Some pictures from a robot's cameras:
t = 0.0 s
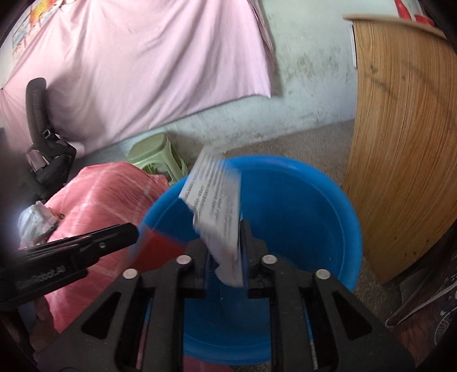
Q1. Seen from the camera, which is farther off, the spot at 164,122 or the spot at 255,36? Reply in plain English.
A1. Checking the spot at 164,122 against the spot at 255,36, the farther from the camera turns out to be the spot at 164,122.

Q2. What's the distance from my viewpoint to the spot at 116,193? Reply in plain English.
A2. The distance between the camera and the spot at 116,193 comes out to 24.8 cm.

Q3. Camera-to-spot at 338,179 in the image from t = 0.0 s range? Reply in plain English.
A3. From where the picture was taken, the spot at 338,179 in the image from t = 0.0 s is about 76.3 cm away.

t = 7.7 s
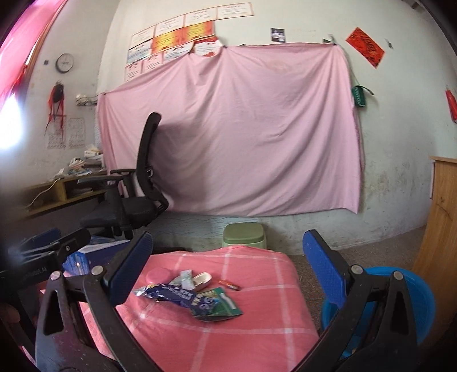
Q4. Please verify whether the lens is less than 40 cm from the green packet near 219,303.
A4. Yes.

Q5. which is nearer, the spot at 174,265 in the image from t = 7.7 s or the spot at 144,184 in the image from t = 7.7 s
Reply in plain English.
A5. Of the spot at 144,184 in the image from t = 7.7 s and the spot at 174,265 in the image from t = 7.7 s, the one nearer the lens is the spot at 174,265 in the image from t = 7.7 s.

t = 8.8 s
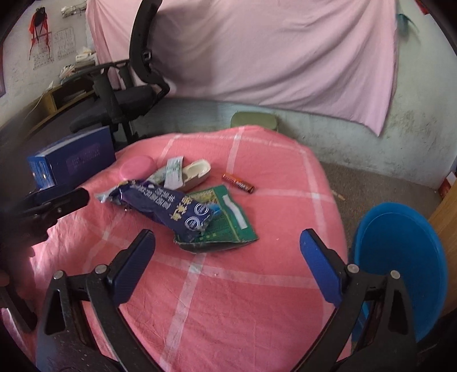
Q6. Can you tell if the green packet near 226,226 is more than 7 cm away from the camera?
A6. Yes.

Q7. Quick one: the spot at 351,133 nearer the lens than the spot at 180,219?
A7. No.

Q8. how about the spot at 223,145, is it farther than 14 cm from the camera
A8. Yes.

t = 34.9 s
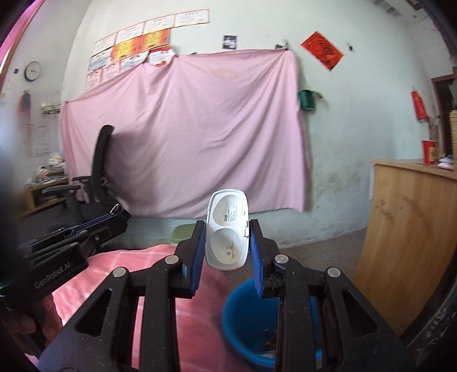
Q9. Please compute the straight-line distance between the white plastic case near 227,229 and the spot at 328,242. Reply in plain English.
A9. The distance separating the white plastic case near 227,229 and the spot at 328,242 is roughly 141.3 cm.

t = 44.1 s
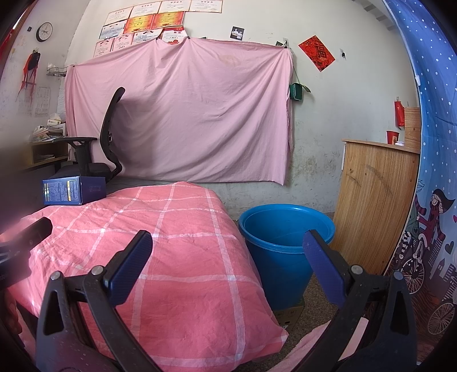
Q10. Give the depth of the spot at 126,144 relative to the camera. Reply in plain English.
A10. Measured from the camera, the spot at 126,144 is 112.5 cm away.

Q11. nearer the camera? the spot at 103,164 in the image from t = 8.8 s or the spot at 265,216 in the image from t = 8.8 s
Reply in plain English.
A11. Between the spot at 103,164 in the image from t = 8.8 s and the spot at 265,216 in the image from t = 8.8 s, the one more in the foreground is the spot at 265,216 in the image from t = 8.8 s.

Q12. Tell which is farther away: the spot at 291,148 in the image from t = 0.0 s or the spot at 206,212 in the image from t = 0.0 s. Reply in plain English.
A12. Depth comparison of the spot at 291,148 in the image from t = 0.0 s and the spot at 206,212 in the image from t = 0.0 s: the farther is the spot at 291,148 in the image from t = 0.0 s.

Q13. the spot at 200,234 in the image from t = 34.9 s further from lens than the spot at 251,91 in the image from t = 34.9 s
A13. No.

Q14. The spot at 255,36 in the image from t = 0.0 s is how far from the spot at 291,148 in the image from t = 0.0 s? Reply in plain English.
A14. The 3D distance between the spot at 291,148 in the image from t = 0.0 s and the spot at 255,36 in the image from t = 0.0 s comes to 69.5 cm.

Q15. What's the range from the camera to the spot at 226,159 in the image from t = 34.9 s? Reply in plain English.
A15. The camera is separated from the spot at 226,159 in the image from t = 34.9 s by 106.0 cm.

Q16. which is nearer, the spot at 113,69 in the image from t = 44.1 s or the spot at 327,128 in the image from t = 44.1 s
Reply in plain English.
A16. From the camera's viewpoint, the closer of the spot at 113,69 in the image from t = 44.1 s and the spot at 327,128 in the image from t = 44.1 s is the spot at 113,69 in the image from t = 44.1 s.

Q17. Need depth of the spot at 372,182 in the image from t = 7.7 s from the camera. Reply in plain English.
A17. In camera coordinates, the spot at 372,182 in the image from t = 7.7 s has a depth of 89.8 cm.

